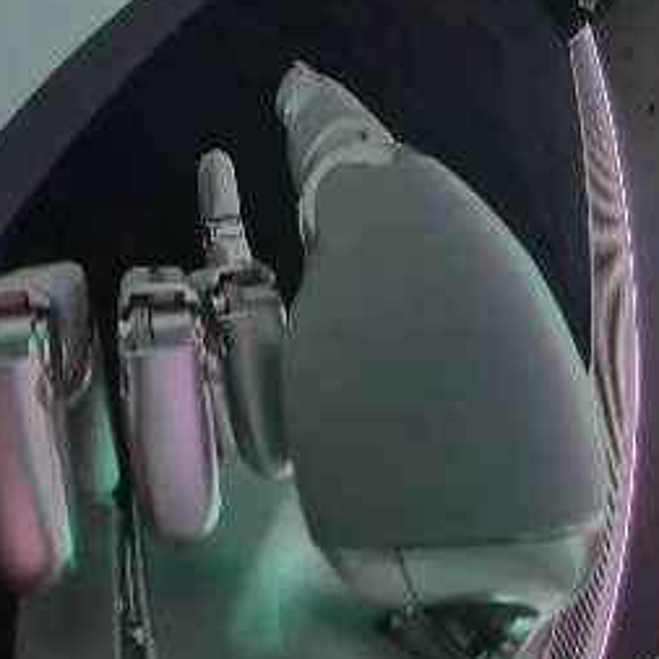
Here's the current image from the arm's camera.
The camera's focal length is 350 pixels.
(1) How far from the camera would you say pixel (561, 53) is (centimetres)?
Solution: 166 cm or so.
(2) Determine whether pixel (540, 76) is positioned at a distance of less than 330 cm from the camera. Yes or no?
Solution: yes
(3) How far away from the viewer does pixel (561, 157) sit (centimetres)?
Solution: Pixel (561, 157) sits about 132 cm away.
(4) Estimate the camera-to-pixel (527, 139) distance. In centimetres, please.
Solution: 119 cm, roughly.
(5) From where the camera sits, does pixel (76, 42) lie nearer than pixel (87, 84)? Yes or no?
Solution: yes
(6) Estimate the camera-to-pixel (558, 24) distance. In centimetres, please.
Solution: It's 181 cm away.
